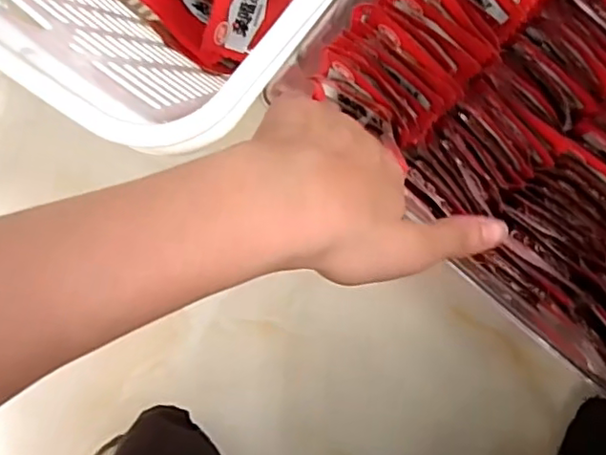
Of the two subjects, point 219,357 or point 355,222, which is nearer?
point 355,222

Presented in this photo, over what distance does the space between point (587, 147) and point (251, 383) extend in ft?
0.966

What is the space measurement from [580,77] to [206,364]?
33.6 centimetres

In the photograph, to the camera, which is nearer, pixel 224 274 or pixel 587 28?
pixel 224 274

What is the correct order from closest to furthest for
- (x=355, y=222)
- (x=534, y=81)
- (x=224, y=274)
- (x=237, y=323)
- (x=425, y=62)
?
(x=224, y=274) → (x=355, y=222) → (x=425, y=62) → (x=534, y=81) → (x=237, y=323)

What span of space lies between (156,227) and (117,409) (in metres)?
0.336

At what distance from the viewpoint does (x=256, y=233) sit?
21.1cm

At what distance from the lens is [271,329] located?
48.3 cm

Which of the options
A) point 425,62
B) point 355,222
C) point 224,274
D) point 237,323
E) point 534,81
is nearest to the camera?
point 224,274

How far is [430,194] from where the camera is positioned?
39.0 centimetres

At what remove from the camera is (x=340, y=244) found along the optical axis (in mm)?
233

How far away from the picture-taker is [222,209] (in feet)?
0.689

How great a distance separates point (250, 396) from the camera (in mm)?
484

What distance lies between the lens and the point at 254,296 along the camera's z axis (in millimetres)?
482

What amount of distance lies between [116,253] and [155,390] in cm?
31.5

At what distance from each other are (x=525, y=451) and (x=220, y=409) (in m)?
0.226

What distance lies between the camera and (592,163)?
1.263 feet

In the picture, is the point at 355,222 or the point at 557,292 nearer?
the point at 355,222

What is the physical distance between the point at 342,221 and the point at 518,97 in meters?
0.216

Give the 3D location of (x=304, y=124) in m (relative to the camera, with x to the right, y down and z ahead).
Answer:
(0.001, -0.044, 0.257)

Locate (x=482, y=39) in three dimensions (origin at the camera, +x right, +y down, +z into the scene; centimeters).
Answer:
(10.0, -10.5, 33.1)

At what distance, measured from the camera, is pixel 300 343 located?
19.04 inches

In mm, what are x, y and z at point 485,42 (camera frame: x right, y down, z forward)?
(102, -104, 332)
